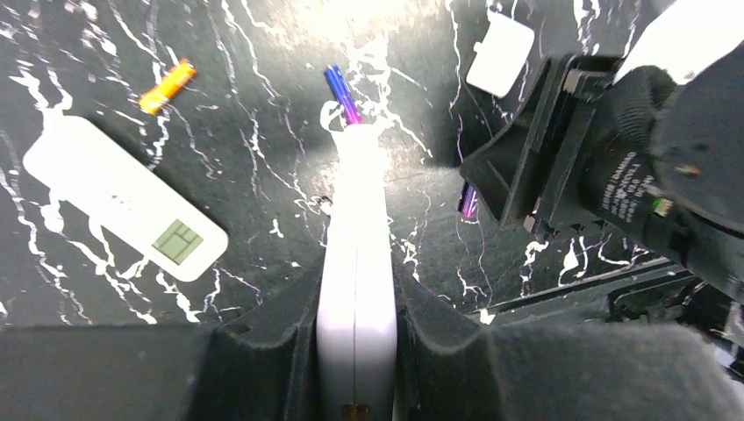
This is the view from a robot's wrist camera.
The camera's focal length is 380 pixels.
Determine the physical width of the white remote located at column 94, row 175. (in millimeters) About 50 mm, judging by the image.
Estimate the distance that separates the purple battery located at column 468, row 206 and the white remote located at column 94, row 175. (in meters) I'd say 0.273 m.
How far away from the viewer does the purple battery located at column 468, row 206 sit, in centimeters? It's about 31.3 cm away.
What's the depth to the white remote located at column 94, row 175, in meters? 0.247 m from the camera.
